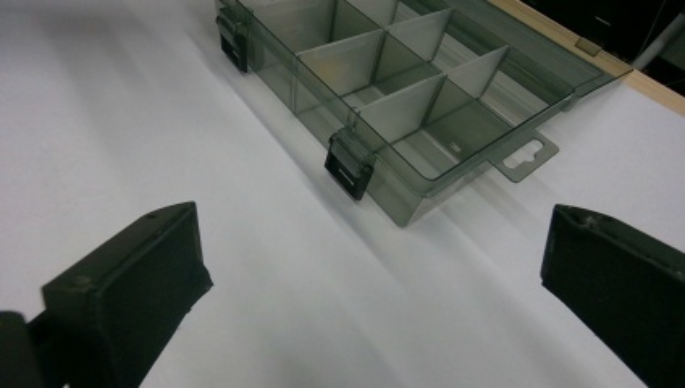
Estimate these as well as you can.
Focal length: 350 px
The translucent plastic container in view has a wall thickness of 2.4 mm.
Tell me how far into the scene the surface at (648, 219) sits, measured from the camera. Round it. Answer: 8in or so.
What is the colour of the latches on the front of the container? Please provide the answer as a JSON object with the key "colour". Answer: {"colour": "black"}
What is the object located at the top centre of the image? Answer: It is a transparent plastic organiser box with divided compartments.
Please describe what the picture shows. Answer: The picture shows an open, translucent grey-green compartment box resting on a white surface, with two dark gripper fingers visible in the lower left and lower right.
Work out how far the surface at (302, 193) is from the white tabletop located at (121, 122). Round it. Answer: Close to 4in.
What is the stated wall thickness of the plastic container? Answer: The stated wall thickness of the plastic container is 2.4 mm.
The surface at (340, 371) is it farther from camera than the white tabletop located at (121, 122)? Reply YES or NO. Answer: NO
